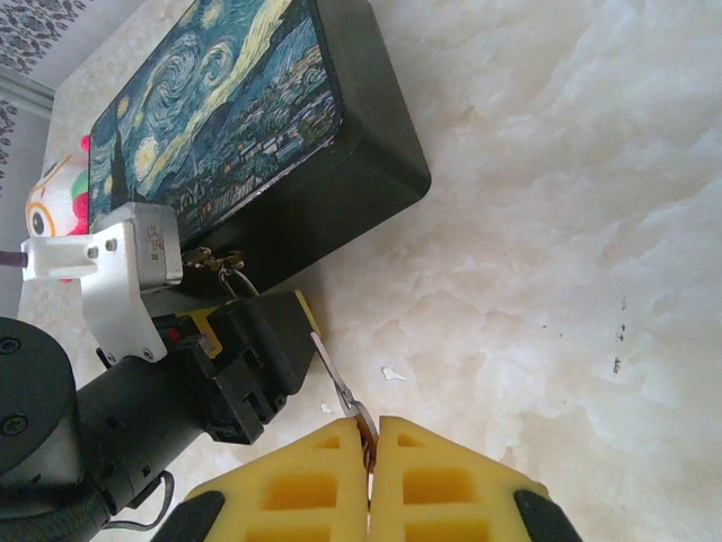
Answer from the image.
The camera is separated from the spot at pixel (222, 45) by 10.3 in.
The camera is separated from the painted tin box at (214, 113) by 9.9 in.
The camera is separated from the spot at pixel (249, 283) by 11.1 in.
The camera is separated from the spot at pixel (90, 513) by 6.8 in.
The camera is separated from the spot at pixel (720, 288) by 6.7 in.
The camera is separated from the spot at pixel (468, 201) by 9.5 in.
